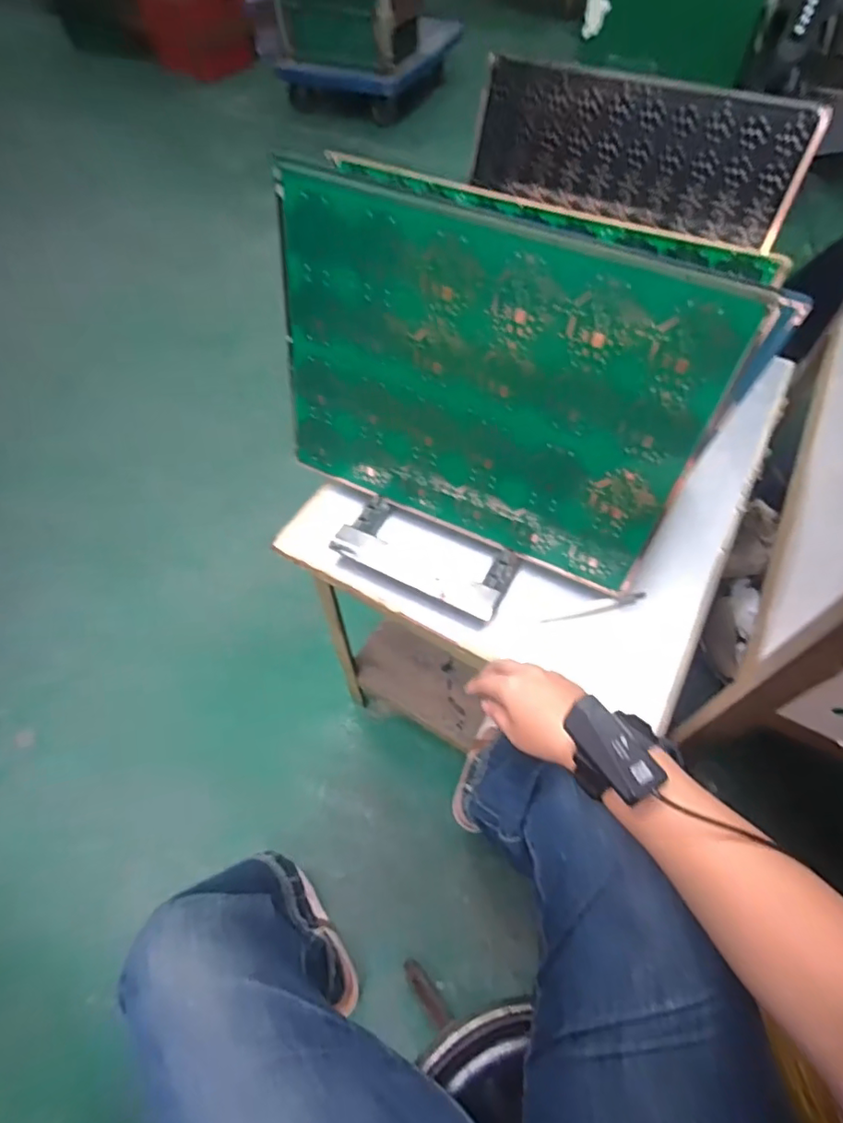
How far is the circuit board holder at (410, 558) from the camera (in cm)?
65.0
